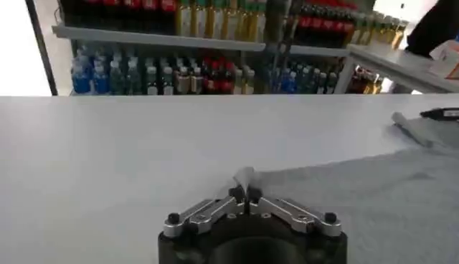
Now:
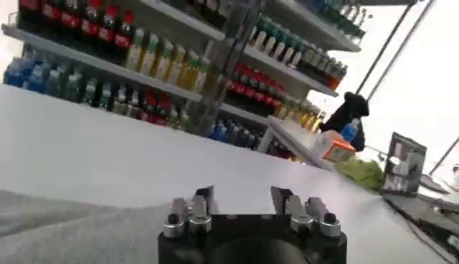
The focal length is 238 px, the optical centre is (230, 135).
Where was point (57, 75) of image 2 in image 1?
[117, 65]
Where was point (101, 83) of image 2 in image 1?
[158, 61]
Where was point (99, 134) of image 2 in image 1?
[262, 130]
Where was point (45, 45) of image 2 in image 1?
[97, 36]
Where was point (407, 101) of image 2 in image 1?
out of view
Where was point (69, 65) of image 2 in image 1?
[121, 51]
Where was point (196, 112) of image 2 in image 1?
[261, 65]
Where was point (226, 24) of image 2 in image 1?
out of view
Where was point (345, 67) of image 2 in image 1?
out of view
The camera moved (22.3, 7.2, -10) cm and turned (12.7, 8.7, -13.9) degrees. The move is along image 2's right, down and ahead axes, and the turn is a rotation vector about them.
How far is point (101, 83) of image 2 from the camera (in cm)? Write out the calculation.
In image 1: (158, 61)
Lens distortion: small
With the camera's turn undone = (158, 61) rotated by (-12.7, -8.7, 13.9) degrees = (136, 94)
Parallax in x = 136 - 101 = 35 px
Pixels from centre = 136 - 230 = -94 px
Depth = (focal length × move right - pixels from centre × move ahead) / parallax = (238 × 22.3 - (-94) × (-10)) / 35 = (5307.4 - 940) / 35 = 4367.4 / 35 = 124.8 cm
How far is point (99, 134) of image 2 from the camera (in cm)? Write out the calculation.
In image 1: (262, 130)
Lens distortion: small
With the camera's turn undone = (262, 130) rotated by (-12.7, -8.7, 13.9) degrees = (220, 186)
Parallax in x = 220 - 99 = 121 px
Pixels from centre = 220 - 230 = -10 px
Depth = (focal length × move right - pixels from centre × move ahead) / parallax = (238 × 22.3 - (-10) × (-10)) / 121 = (5307.4 - 100) / 121 = 5207.4 / 121 = 43.0 cm
